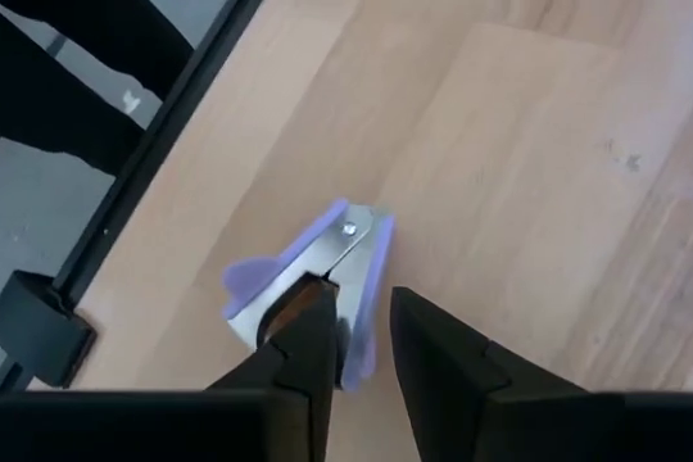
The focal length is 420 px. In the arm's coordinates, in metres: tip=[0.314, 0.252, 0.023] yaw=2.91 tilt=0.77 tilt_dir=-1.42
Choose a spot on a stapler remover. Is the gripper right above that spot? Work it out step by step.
Stapler remover: at (370, 275)
Spot straight below the gripper: (368, 309)
Error right in the picture ≈ 0.001 m
Error up in the picture ≈ 0.009 m
Picture right, in the arm's axes = (cos(yaw), sin(yaw)) = (cos(2.91), sin(2.91)) = (-0.973, 0.230)
Picture up, in the arm's axes = (-sin(yaw), cos(yaw)) = (-0.230, -0.973)
Move = error right × picture right + error up × picture up = 0.001 × (-0.973, 0.230) + 0.009 × (-0.230, -0.973) = (-0.003, -0.009) m
Target = tip + move = (0.314, 0.252) + (-0.003, -0.009) = (0.311, 0.243) m
Length of the move = √((-0.003)² + (-0.009)²) = 0.009 m
Lined up (within 0.02 m)? 0.009 < 0.02, so yes
